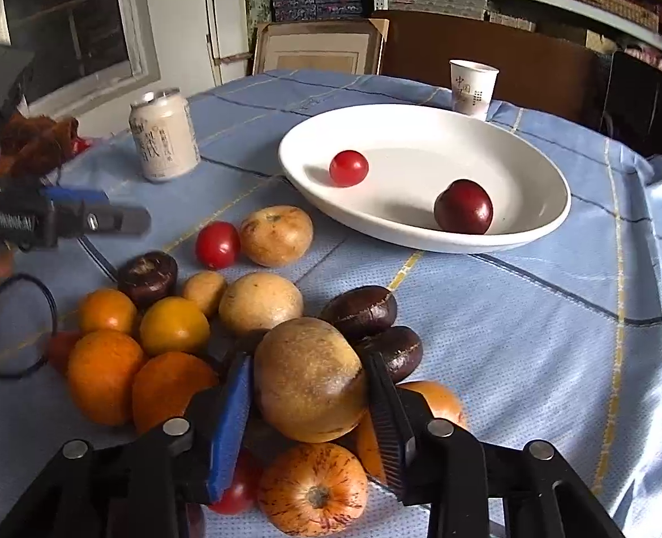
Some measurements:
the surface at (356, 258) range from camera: 229 mm
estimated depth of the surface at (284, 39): 1331 mm
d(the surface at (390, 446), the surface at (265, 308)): 106 mm
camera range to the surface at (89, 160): 395 mm
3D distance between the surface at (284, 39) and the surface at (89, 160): 1298 mm
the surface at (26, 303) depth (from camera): 197 mm
